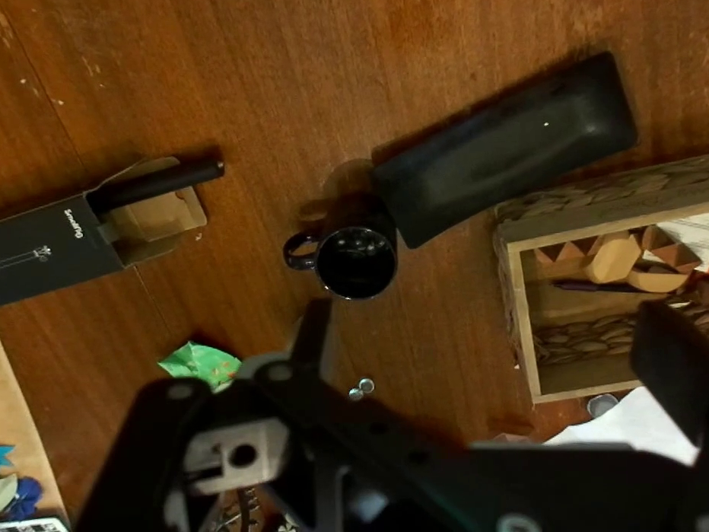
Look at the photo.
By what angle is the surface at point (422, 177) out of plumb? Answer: 80°
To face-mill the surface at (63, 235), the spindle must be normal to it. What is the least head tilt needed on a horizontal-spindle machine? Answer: 88°
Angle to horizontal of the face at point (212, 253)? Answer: 0°
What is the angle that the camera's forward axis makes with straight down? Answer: 27°
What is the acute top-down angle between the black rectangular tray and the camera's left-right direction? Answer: 30°
